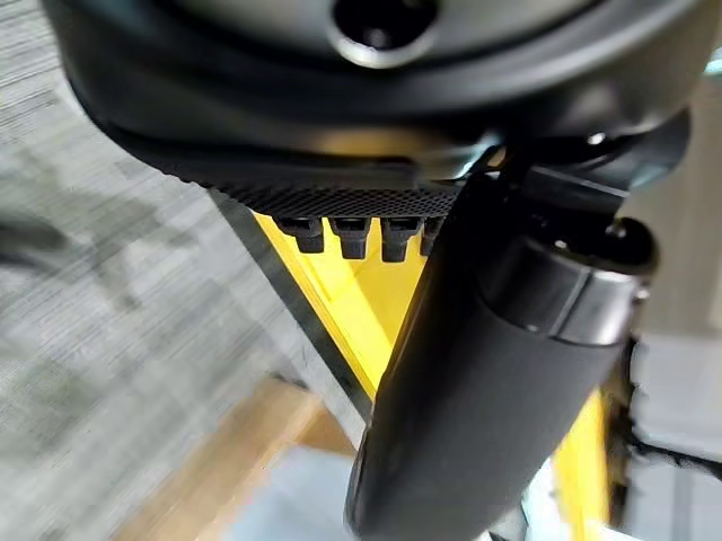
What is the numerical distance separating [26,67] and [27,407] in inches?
19.56

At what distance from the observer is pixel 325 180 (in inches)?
2.46

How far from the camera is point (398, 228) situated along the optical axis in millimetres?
149

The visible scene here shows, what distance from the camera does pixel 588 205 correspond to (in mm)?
57

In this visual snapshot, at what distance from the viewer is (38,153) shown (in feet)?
1.625

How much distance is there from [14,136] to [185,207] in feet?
0.788

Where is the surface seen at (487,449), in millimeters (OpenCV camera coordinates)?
(22, 31, 67)

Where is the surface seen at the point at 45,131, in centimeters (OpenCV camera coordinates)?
(-49.1, -23.4, 49.8)

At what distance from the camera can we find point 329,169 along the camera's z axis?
5.9 cm

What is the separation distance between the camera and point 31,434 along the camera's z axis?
50.2 centimetres

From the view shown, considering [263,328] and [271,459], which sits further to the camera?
[263,328]

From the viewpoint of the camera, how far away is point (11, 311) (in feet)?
1.604

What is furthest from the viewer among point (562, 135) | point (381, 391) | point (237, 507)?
point (237, 507)

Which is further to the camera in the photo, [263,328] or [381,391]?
[263,328]

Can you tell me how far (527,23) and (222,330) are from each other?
0.767 meters

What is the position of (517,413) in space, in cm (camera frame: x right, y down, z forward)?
(2.6, 2.3, 6.2)

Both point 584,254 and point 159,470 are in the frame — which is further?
point 159,470

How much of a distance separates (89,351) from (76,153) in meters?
0.315

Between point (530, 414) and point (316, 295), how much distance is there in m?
0.618

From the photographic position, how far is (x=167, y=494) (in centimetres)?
59.2

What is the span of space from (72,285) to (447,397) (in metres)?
0.686

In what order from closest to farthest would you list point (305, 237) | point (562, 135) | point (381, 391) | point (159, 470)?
1. point (562, 135)
2. point (381, 391)
3. point (305, 237)
4. point (159, 470)

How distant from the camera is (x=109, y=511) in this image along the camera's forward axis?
23.28 inches
